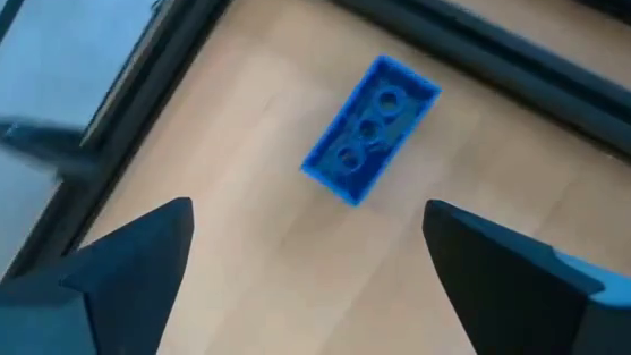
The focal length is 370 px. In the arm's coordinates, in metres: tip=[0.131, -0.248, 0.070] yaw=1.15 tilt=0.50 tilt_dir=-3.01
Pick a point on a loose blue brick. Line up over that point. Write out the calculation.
Loose blue brick: pixel (372, 127)
Where the gripper would land: (336, 195)
Offset right in the image ≈ 0.015 m
Offset up in the image ≈ 0.032 m
Image right, in the arm's axes = (cos(yaw), sin(yaw)) = (cos(1.15), sin(1.15)) = (0.408, 0.913)
Image up, in the arm's axes = (-sin(yaw), cos(yaw)) = (-0.913, 0.408)
Move = offset right × image right + offset up × image up = 0.015 × (0.408, 0.913) + 0.032 × (-0.913, 0.408) = (-0.023, 0.027) m
Target = tip + move = (0.131, -0.248) + (-0.023, 0.027) = (0.108, -0.221) m
Length of the move = √((-0.023)² + 0.027²) = 0.035 m
Lined up before moving (within 0.02 m)? 0.035 ≥ 0.02, so no
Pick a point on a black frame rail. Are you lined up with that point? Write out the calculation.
Black frame rail: pixel (392, 9)
Where the gripper would land: (336, 195)
Offset right in the image ≈ 0.027 m
Offset up in the image ≈ 0.094 m
Image right, in the arm's axes = (cos(yaw), sin(yaw)) = (cos(1.15), sin(1.15)) = (0.408, 0.913)
Image up, in the arm's axes = (-sin(yaw), cos(yaw)) = (-0.913, 0.408)
Move = offset right × image right + offset up × image up = 0.027 × (0.408, 0.913) + 0.094 × (-0.913, 0.408) = (-0.075, 0.063) m
Target = tip + move = (0.131, -0.248) + (-0.075, 0.063) = (0.056, -0.185) m
Length of the move = √((-0.075)² + 0.063²) = 0.098 m
Lined up (within 0.02 m)? 0.098 ≥ 0.02, so no
